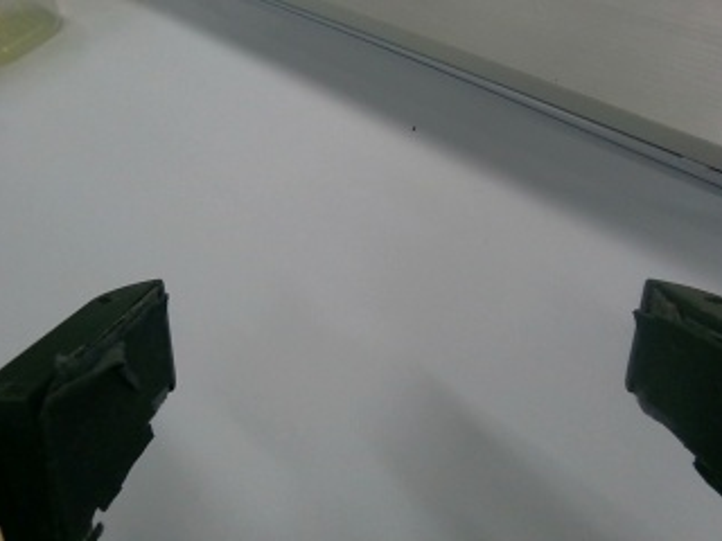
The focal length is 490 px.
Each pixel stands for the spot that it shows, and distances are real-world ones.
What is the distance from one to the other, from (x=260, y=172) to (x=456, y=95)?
0.10m

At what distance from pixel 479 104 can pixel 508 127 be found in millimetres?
20

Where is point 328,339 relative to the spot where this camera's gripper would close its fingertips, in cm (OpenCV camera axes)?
(-1.8, 1.4, 5.0)

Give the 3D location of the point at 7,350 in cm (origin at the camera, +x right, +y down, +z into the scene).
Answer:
(-12.8, 2.9, 17.4)

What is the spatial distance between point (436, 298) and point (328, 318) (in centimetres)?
3.8

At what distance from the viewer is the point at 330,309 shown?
16.9cm

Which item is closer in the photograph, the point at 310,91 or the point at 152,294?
the point at 152,294

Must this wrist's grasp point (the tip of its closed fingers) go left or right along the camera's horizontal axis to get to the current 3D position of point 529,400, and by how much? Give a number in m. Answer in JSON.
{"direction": "right", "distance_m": 0.042}

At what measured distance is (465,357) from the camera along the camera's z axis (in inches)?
6.06

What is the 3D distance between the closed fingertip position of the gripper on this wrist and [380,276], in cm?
6.3

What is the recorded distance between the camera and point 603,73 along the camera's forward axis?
0.660 feet

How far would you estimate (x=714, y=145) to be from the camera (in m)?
0.17

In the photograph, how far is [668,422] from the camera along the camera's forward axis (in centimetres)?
8.1

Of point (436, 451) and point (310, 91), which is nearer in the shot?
point (436, 451)

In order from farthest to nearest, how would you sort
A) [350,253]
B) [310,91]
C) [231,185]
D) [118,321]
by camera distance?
[310,91], [231,185], [350,253], [118,321]

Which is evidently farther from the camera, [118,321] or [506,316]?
[506,316]

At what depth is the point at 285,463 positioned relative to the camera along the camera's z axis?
142mm

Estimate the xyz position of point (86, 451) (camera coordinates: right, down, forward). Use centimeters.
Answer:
(-3.7, 2.5, 6.6)

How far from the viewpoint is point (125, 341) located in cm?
7.6

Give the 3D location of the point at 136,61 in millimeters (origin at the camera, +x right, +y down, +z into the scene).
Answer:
(-129, -120, 278)

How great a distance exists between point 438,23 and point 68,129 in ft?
0.64

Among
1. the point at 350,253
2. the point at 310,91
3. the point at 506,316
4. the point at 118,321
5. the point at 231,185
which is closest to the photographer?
the point at 118,321

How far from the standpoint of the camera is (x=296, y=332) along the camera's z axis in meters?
0.17

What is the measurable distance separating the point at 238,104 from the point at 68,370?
0.674 feet

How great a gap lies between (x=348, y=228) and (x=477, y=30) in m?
0.12

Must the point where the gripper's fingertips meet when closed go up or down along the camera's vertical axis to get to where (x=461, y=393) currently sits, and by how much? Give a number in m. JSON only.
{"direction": "down", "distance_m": 0.028}

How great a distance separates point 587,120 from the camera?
0.654 feet
